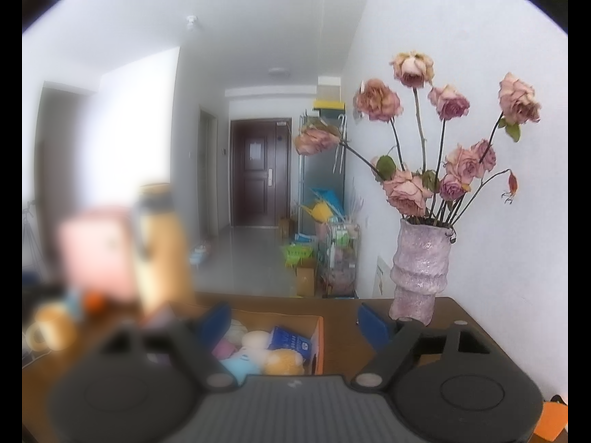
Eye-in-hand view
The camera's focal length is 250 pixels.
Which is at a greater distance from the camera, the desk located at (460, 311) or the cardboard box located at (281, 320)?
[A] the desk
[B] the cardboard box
A
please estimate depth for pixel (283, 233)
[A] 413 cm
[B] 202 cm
A
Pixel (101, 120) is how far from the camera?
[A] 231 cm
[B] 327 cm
A
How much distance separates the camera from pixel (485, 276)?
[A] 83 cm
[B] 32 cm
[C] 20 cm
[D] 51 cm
D
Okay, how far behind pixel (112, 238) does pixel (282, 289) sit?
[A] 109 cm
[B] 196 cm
B
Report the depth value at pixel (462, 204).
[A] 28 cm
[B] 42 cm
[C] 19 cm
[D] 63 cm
D
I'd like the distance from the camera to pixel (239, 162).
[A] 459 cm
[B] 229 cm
A
